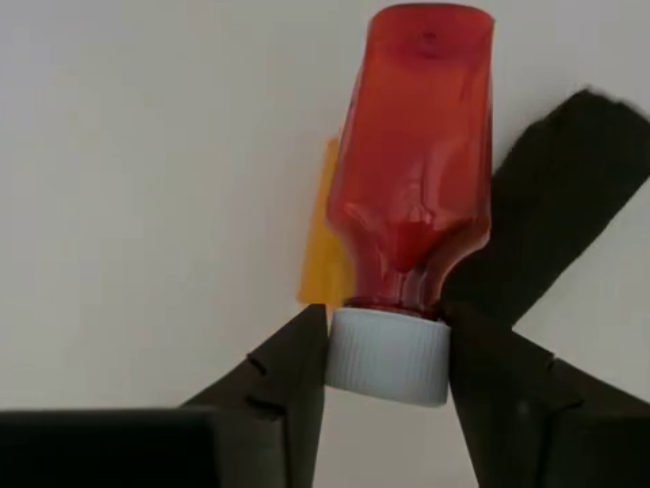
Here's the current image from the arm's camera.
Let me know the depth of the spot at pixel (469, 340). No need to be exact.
85 millimetres.
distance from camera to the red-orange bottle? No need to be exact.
92 millimetres.
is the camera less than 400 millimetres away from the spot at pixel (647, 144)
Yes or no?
Yes.
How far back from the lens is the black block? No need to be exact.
165 millimetres.
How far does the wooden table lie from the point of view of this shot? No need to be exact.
I can't see the wooden table here.
